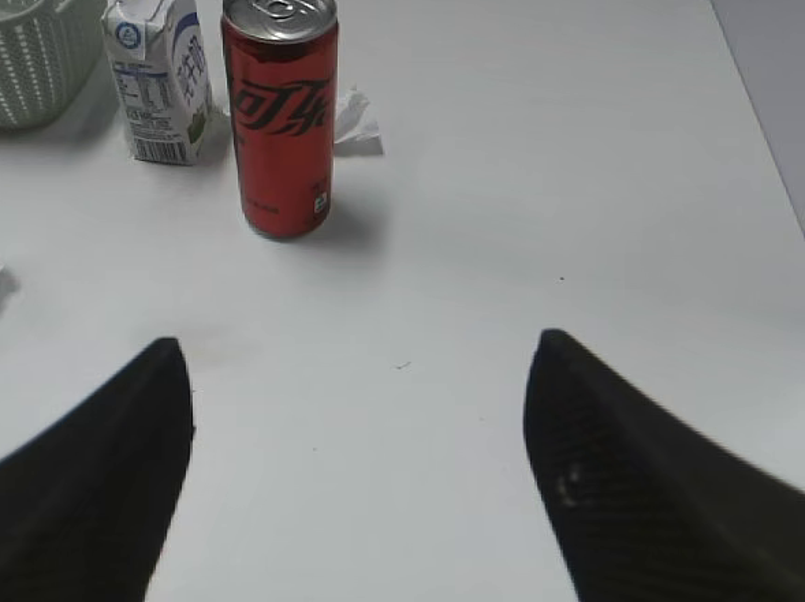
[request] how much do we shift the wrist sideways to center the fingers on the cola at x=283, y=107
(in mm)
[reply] Left 35 millimetres.
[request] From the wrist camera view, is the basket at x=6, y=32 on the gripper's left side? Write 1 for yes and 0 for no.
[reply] 1
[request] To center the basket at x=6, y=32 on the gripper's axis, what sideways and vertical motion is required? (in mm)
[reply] Left 189 millimetres; up 29 millimetres.
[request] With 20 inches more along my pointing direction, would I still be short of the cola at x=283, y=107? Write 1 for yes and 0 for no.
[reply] 0
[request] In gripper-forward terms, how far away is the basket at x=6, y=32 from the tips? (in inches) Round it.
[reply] 11 inches.
